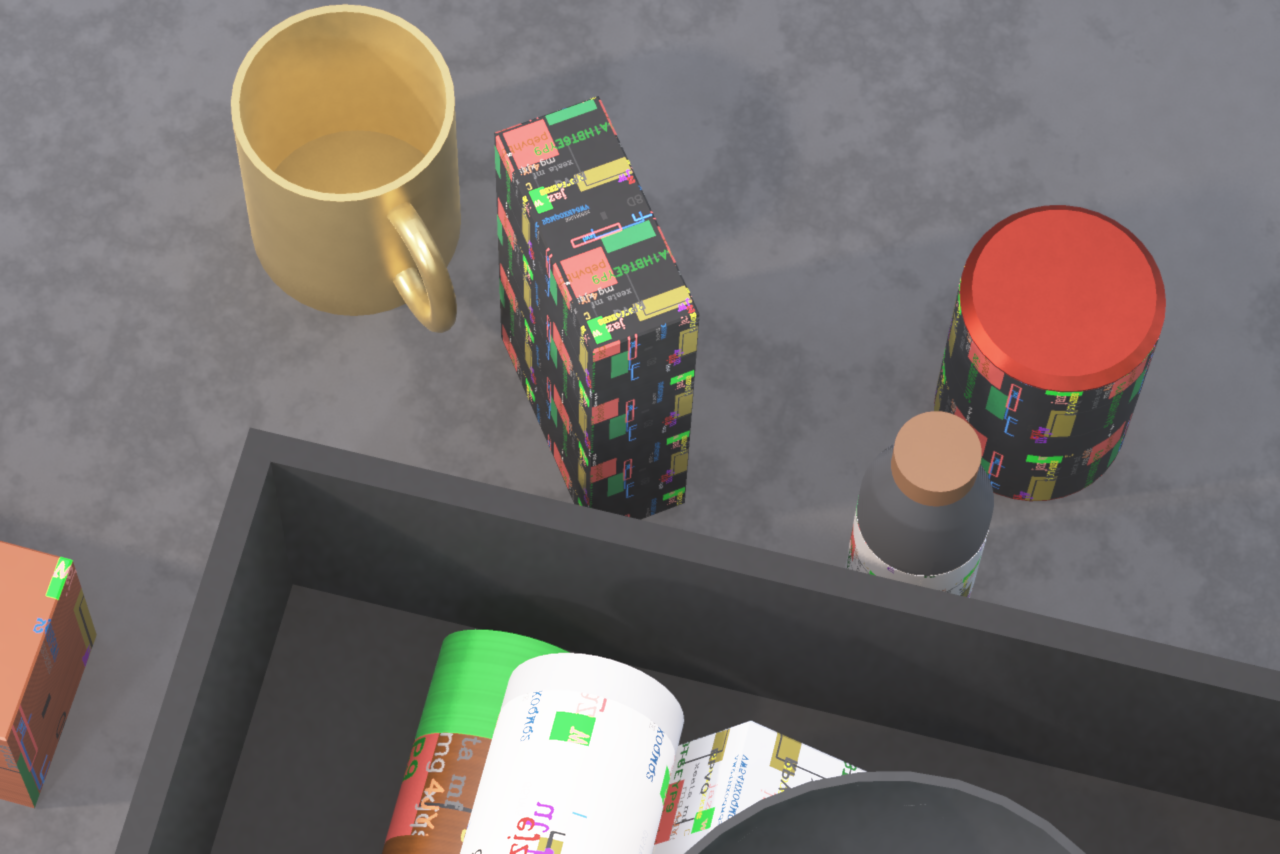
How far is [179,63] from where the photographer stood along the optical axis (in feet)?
4.92

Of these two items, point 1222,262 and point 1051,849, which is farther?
point 1222,262

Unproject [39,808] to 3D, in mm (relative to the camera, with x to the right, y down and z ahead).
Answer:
(-219, 139, 1373)

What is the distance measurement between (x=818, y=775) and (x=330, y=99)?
349mm

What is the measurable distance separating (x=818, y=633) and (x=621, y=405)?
10.6 centimetres

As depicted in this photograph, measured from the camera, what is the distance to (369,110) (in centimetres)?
146.8

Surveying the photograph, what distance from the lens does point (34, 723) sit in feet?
4.39

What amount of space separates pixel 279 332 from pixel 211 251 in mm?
44

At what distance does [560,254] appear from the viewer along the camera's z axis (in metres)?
1.28

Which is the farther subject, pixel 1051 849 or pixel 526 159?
pixel 526 159

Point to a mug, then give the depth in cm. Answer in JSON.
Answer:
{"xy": [348, 136], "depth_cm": 148.2}

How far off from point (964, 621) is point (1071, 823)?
13.2 centimetres

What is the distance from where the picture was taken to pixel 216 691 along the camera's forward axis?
4.264 ft

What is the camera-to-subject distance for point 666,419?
134.4cm

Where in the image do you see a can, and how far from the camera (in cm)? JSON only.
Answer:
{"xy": [1051, 347], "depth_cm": 133.4}

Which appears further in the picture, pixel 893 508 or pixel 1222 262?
pixel 1222 262

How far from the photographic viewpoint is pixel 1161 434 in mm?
1442

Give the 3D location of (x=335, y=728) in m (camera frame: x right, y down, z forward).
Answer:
(-0.112, 0.111, 1.385)

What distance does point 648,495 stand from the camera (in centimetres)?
140.4
